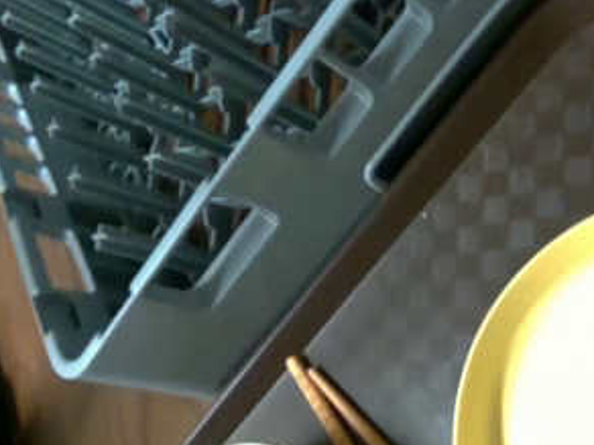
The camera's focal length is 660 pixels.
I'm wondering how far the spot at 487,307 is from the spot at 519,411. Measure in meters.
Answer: around 0.046 metres
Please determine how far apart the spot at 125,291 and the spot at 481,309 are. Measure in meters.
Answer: around 0.222 metres
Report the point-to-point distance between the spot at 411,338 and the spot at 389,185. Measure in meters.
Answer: around 0.074 metres
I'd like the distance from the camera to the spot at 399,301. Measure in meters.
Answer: around 0.318 metres
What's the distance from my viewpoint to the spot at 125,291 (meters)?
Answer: around 0.407 metres
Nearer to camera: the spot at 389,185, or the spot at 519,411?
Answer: the spot at 519,411
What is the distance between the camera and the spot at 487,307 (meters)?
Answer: around 0.287 metres
